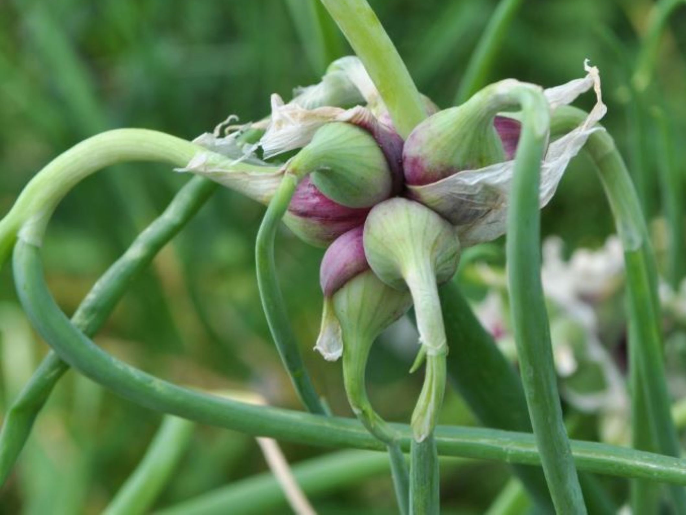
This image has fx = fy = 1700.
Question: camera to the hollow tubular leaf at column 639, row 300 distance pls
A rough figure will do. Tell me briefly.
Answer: 14 inches or so.

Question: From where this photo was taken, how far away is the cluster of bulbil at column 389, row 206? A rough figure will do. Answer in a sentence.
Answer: The depth is 12 inches.

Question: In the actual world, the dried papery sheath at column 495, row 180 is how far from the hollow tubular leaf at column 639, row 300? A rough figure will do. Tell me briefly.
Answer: 3 inches or so.

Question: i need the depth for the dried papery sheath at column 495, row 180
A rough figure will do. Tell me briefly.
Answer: Looks like 12 inches.

